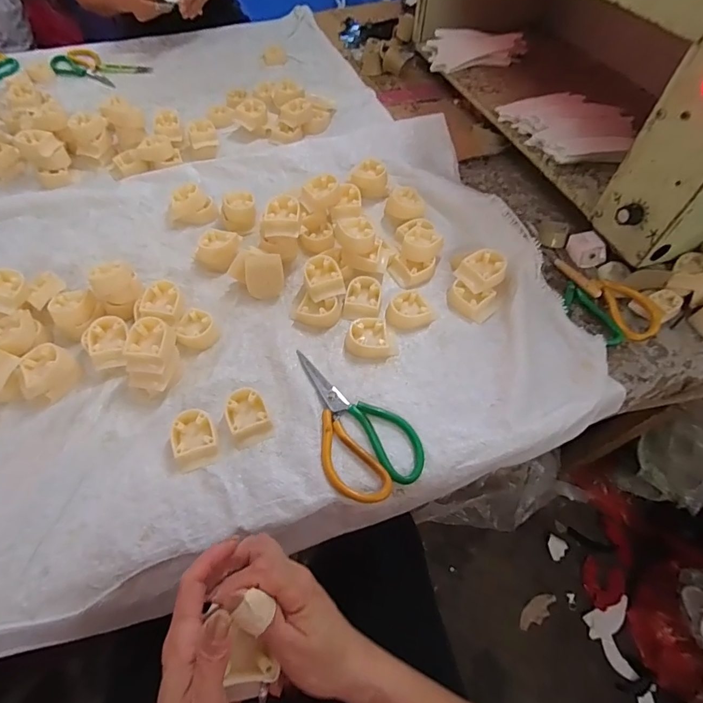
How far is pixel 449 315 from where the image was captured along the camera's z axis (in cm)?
56.7

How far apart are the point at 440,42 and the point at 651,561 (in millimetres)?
1331

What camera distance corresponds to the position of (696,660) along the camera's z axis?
93.6cm

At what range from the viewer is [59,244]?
603 mm

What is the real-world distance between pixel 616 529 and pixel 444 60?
115.6 centimetres

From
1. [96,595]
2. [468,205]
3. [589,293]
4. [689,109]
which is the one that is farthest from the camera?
[468,205]

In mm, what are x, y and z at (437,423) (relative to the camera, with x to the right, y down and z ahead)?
(92, 80, 479)

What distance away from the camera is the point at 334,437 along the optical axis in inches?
18.14

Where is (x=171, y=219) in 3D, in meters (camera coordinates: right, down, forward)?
(-0.286, -0.208, 0.643)

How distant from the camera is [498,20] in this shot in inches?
36.53

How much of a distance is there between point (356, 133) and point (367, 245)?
306mm

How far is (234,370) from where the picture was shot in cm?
49.7

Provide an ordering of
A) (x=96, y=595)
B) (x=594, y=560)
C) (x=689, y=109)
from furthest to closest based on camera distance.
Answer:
1. (x=594, y=560)
2. (x=689, y=109)
3. (x=96, y=595)

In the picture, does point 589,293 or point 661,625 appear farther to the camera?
point 661,625

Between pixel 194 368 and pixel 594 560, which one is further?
pixel 594 560

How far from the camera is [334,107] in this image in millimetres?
870

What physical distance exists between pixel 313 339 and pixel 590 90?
702 millimetres

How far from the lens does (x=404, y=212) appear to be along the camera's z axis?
0.641 metres

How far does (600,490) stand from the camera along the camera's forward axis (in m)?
1.128

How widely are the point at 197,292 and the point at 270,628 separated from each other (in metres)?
0.429

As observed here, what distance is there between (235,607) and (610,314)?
21.07 inches

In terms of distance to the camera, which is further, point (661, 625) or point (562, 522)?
point (562, 522)

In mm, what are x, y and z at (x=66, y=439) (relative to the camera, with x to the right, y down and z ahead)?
(-310, 95, 435)
